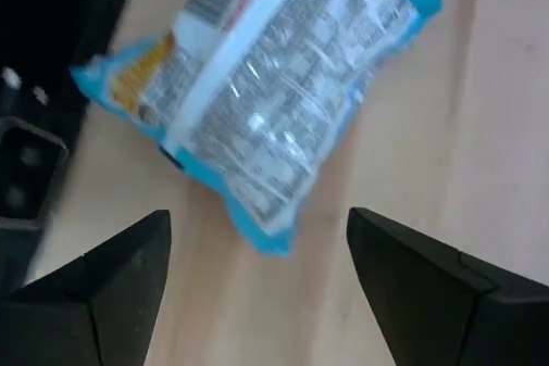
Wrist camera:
1. gripper pushed 50 millimetres where it points... still short of the snack bag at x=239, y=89? Reply YES or NO.
NO
2. how far left right up down to get on the snack bag
[mm] No need to be exact.
Left 9 millimetres, up 37 millimetres
